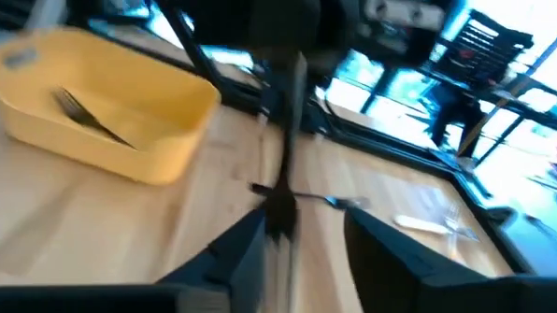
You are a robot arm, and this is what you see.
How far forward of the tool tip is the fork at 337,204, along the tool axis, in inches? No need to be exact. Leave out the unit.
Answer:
11
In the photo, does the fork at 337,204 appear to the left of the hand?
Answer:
nope
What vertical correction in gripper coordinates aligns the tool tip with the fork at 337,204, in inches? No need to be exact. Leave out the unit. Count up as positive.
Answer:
-6
